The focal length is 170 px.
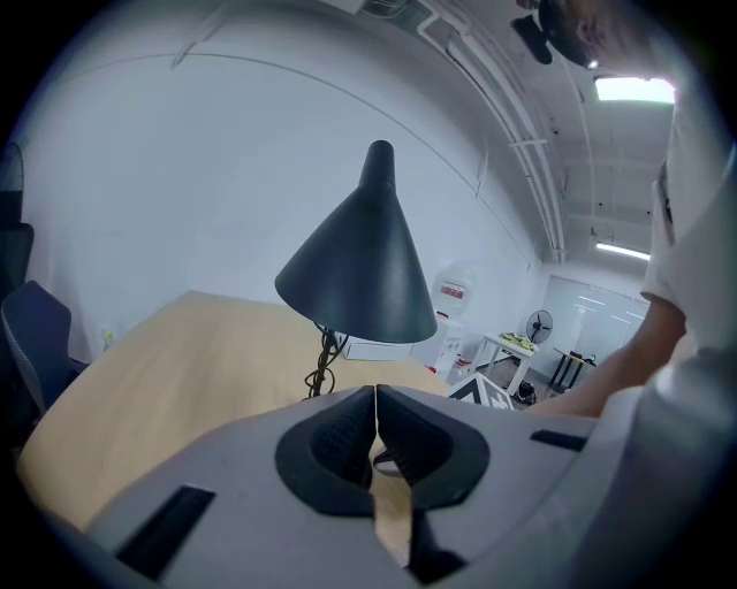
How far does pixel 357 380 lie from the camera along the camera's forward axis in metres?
0.468

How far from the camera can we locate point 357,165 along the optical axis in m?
0.901

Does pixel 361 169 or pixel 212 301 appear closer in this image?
pixel 212 301

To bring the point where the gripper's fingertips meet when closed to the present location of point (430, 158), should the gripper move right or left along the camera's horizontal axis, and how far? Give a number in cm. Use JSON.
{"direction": "right", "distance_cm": 45.8}

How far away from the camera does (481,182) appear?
4.893 feet

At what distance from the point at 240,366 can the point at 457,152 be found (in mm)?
2102

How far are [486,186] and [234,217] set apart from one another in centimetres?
231.7

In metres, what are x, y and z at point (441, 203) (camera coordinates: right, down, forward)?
(0.582, -0.780, 1.278)

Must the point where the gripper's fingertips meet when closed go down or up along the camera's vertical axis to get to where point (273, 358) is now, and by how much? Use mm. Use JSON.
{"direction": "down", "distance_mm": 122}

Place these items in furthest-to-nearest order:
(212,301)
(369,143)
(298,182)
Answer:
(369,143)
(298,182)
(212,301)

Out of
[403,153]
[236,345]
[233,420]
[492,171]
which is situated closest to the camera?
[233,420]

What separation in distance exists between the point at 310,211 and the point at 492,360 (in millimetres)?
2931

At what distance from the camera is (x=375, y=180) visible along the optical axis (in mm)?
161

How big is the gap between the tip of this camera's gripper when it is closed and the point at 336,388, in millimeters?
364

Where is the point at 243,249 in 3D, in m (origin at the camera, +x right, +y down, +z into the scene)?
(-0.643, -0.242, 0.743)

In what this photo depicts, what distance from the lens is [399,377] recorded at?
54.1 centimetres

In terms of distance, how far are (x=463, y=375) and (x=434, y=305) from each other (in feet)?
2.523

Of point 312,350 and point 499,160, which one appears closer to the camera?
point 312,350

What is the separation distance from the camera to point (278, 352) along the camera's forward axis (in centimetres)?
47.7

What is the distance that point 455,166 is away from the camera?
1.265m

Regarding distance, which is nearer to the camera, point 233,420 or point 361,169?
point 233,420

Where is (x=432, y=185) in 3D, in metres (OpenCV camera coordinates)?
(0.482, -0.881, 1.194)

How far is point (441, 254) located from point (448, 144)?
1032mm

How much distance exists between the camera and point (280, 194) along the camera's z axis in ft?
2.499

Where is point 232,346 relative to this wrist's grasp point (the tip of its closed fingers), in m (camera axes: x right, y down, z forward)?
(-0.411, 0.091, 0.303)

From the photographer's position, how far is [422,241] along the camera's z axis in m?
1.275

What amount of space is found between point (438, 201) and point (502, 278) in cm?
173.1
